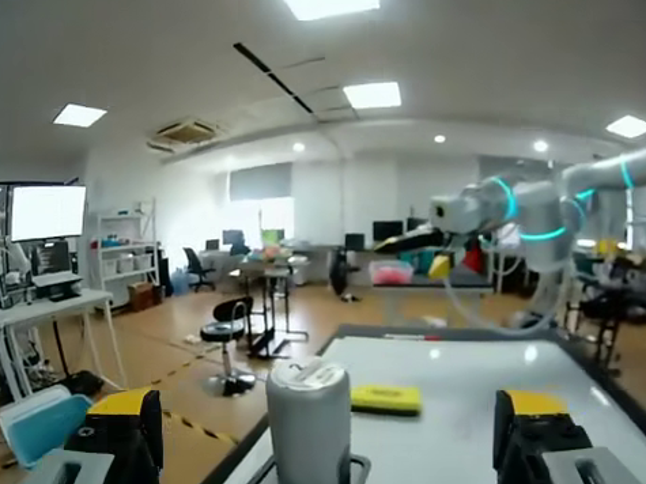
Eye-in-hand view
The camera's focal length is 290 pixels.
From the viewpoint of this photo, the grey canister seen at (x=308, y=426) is 13 cm away.
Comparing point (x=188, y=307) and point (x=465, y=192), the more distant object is point (x=188, y=307).
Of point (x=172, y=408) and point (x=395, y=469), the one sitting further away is point (x=172, y=408).
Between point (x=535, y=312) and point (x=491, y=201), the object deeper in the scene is point (x=535, y=312).
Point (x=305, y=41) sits 198 cm from the camera.
